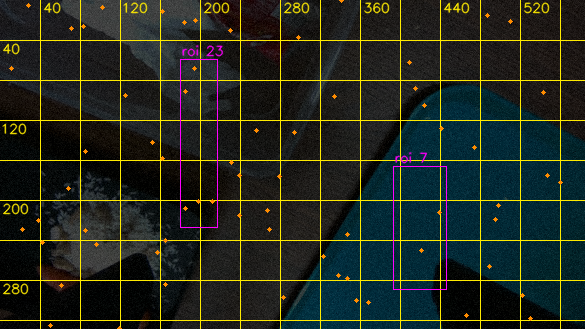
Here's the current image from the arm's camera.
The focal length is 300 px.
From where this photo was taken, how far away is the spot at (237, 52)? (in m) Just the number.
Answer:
0.263
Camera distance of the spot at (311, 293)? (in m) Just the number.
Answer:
0.328
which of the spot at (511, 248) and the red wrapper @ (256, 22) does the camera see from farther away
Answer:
spot at (511, 248)
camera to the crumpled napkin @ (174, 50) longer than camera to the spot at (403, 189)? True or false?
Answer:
false
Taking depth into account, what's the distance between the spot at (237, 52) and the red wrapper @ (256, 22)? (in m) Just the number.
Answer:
0.046
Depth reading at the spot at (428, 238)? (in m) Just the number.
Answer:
0.304
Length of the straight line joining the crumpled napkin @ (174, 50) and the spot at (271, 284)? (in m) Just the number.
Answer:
0.253
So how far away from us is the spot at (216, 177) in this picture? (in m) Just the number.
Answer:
0.299
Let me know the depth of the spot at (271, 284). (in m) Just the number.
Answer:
0.330
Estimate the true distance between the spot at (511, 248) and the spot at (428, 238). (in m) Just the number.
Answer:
0.087
